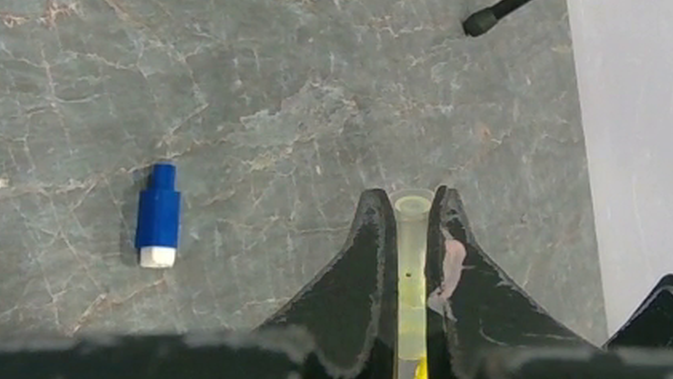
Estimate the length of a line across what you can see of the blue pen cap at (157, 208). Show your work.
Real size ≈ 4.2 cm
Edge pixels: (154, 267), (161, 164)
Size in pixels = √((161 − 154)² + (267 − 164)²) = 103 px
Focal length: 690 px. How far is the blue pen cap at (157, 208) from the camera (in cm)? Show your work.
Distance = focal length × real size ÷ size in pixels = 690 × 4.2 ÷ 103 = 28.1 cm
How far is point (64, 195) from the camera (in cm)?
25.6
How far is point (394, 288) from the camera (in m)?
0.094
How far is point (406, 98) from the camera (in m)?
0.471
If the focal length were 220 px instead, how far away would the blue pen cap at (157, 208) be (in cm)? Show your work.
Distance = focal length × real size ÷ size in pixels = 220 × 4.2 ÷ 103 = 9.0 cm
